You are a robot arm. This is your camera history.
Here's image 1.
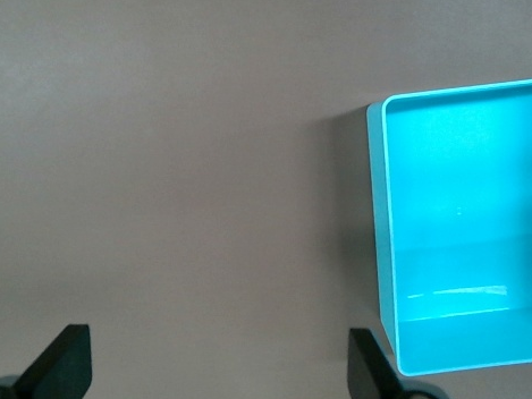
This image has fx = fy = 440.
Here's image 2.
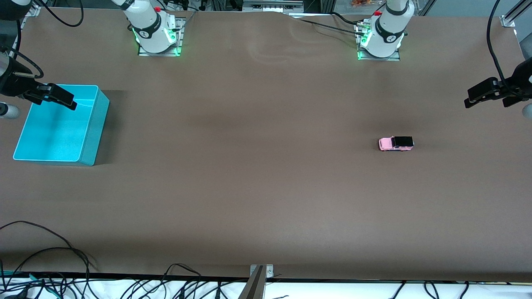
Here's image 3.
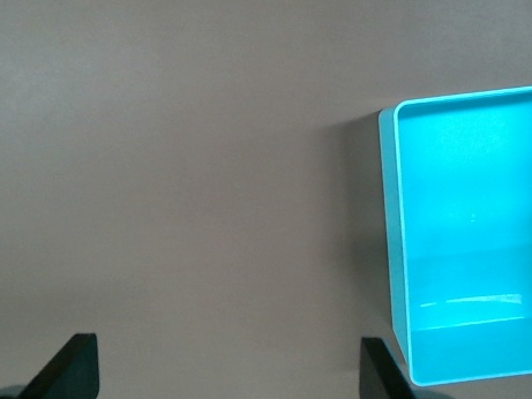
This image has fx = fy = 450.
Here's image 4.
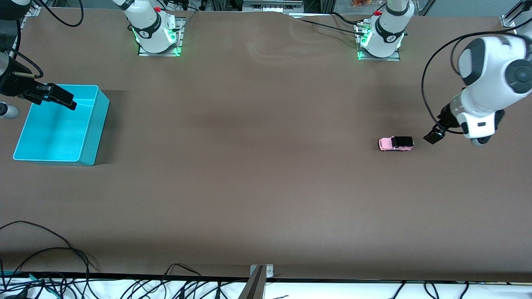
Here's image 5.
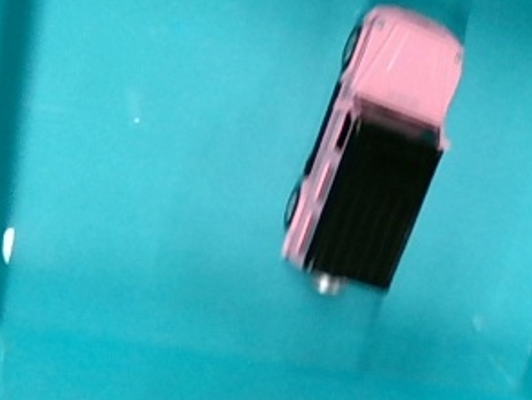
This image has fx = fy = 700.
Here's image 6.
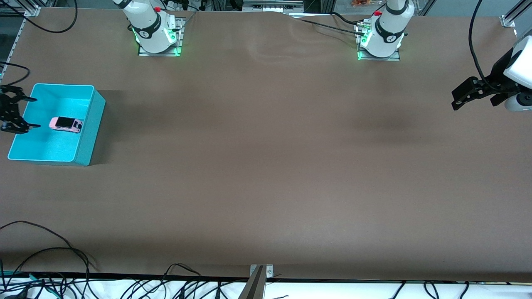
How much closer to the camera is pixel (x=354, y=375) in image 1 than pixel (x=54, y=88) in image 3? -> 39.0 centimetres
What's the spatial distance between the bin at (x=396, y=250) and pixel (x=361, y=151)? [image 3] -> 12.8 centimetres
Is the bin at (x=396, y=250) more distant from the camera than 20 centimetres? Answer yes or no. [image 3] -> yes
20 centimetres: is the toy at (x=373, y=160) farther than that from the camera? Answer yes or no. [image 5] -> yes
